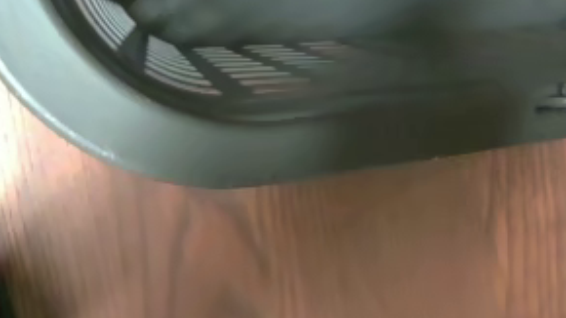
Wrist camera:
**Question:** The surface at (20,260) — depth in centimeters? Return JSON.
**Answer:** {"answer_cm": 43.0}

**Question:** The surface at (266,237) — depth in centimeters? Return JSON.
**Answer:** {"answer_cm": 47.2}

**Question:** The surface at (147,166) — depth in centimeters? Return JSON.
**Answer:** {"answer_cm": 17.3}

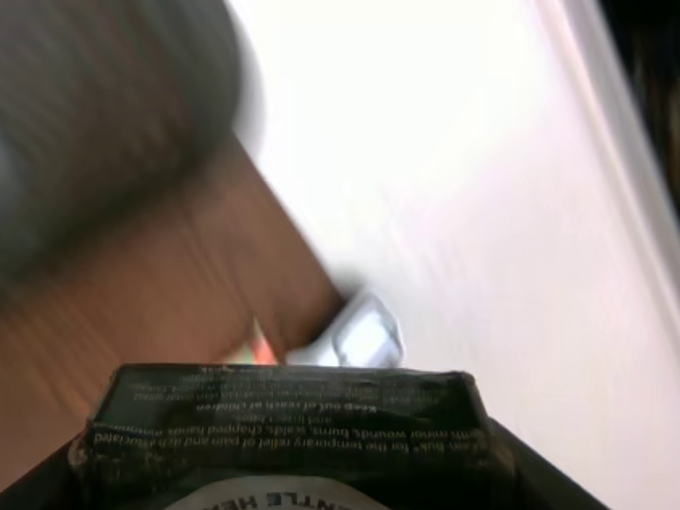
**Question:** The dark green box at (280,434) — depth in centimeters? Return JSON.
**Answer:** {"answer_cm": 7.1}

**Question:** The white barcode scanner at (364,333) — depth in centimeters? Return JSON.
**Answer:** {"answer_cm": 62.9}

**Question:** The surface at (369,25) — depth in centimeters? Return JSON.
**Answer:** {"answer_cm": 46.7}

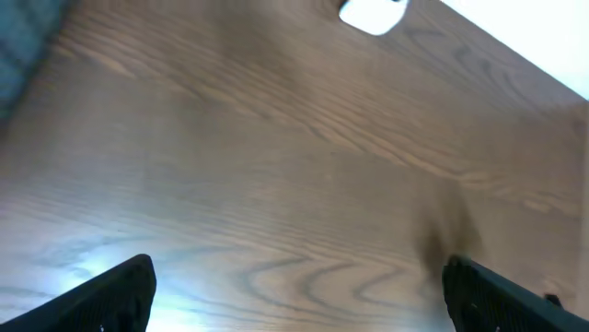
**Question:** The surface at (202,253) — depth in centimeters? Return JSON.
**Answer:** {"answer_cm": 38.2}

**Question:** The surface at (142,33) — depth in centimeters? Return JSON.
**Answer:** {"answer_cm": 36.5}

**Question:** The surface at (106,235) — depth in centimeters? Return JSON.
**Answer:** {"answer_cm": 33.9}

